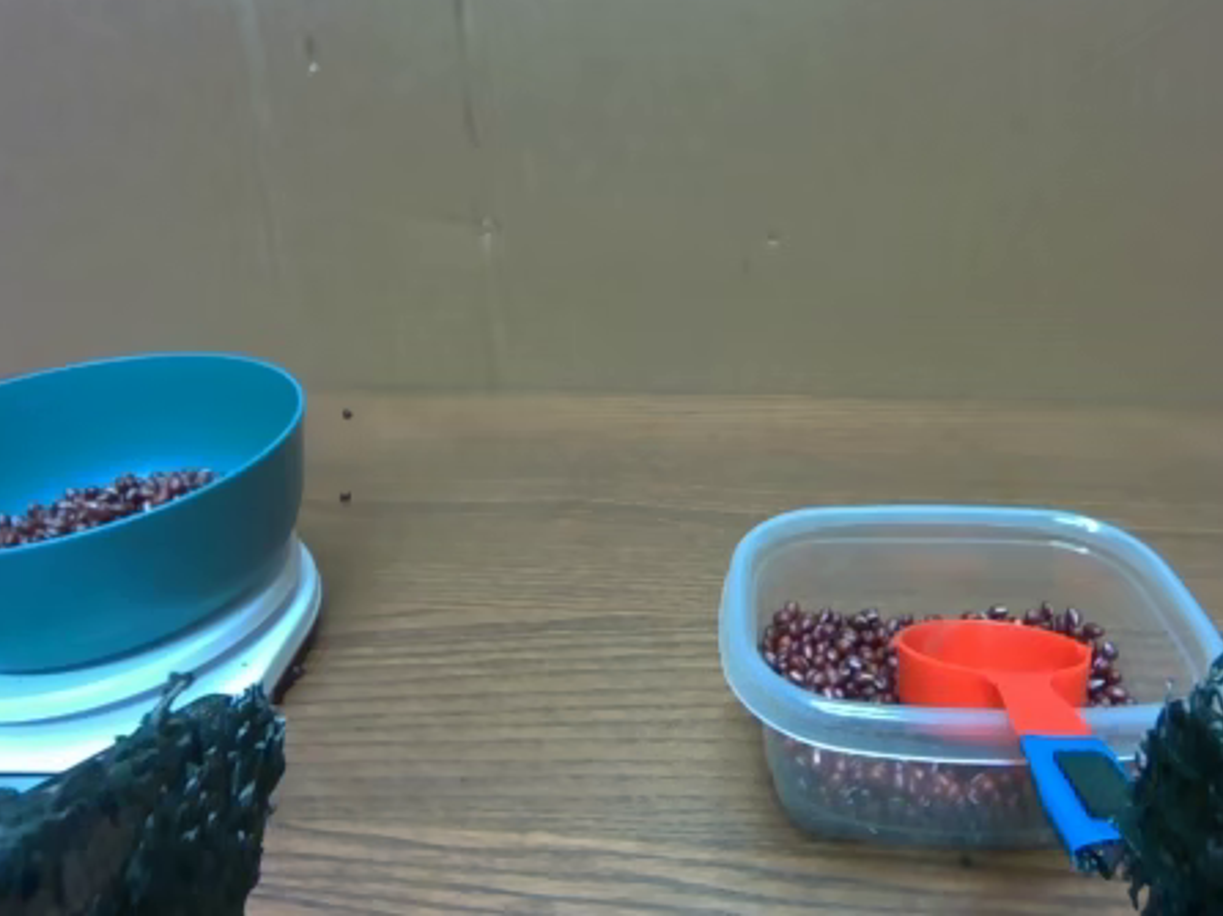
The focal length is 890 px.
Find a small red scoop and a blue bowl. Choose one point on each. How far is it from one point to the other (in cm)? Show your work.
Small red scoop: at (963, 673), depth: about 27.7 cm
Blue bowl: at (61, 601), depth: about 28.9 cm
Difference across the image: about 29.3 cm
Depth difference = 28.9 - 27.7 = 1.2 cm
Total distance = sqrt(difference across the image^2 + depth difference^2) = sqrt(29.3^2 + 1.2^2) = 29.3 cm
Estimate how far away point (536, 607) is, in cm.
41.3
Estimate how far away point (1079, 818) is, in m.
0.196
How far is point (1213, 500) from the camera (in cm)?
50.3
